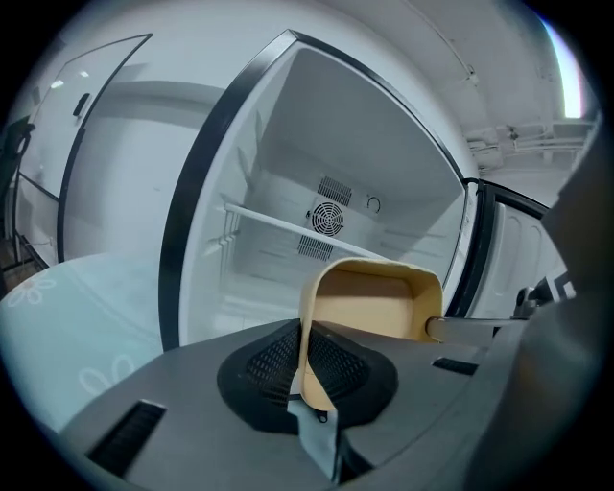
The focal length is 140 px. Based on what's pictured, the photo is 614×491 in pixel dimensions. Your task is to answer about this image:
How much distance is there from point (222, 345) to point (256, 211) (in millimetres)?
269

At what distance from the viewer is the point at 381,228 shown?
1.266ft

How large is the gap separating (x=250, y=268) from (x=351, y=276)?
24.3 centimetres

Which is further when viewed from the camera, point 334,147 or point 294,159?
point 294,159

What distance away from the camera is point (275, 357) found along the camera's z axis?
7.2 cm

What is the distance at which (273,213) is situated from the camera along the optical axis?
0.301m

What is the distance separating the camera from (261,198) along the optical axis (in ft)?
0.945

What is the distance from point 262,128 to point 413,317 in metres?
0.291

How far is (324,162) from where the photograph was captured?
0.312 meters

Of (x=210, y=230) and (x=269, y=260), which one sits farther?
(x=269, y=260)

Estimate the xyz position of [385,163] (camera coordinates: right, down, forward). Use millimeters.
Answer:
(152, -162, 242)

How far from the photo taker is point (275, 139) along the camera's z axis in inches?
10.20

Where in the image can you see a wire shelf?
[279,222]

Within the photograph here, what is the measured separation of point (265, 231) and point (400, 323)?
0.290 metres

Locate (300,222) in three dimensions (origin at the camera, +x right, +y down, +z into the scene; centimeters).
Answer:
(-1.6, -5.4, 32.1)

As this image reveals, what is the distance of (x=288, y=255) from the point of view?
33.2 centimetres

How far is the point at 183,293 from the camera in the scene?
87 millimetres
